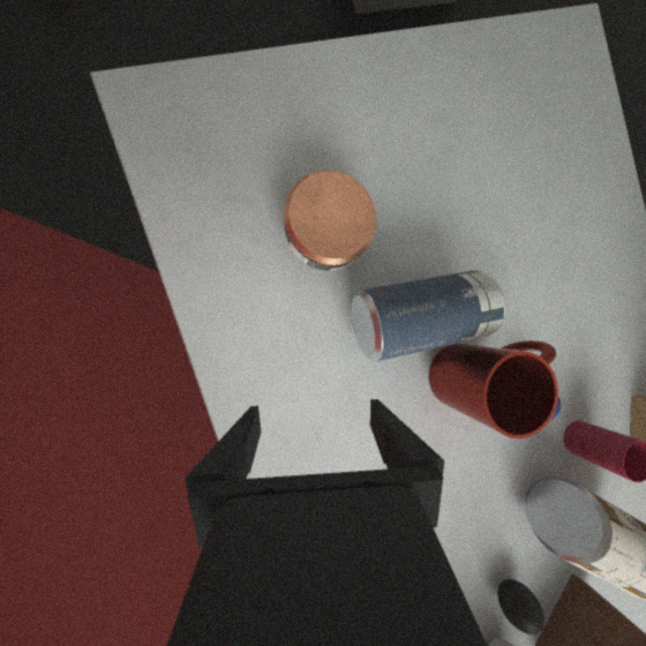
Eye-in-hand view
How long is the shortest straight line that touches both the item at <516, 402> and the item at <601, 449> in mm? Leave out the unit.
127
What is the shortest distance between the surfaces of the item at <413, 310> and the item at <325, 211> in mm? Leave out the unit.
28
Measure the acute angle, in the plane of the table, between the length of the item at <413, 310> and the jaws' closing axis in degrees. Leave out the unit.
8
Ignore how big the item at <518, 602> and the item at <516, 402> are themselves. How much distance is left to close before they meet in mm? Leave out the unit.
201
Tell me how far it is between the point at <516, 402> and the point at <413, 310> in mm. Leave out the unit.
149
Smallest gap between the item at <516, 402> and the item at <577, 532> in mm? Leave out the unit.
119
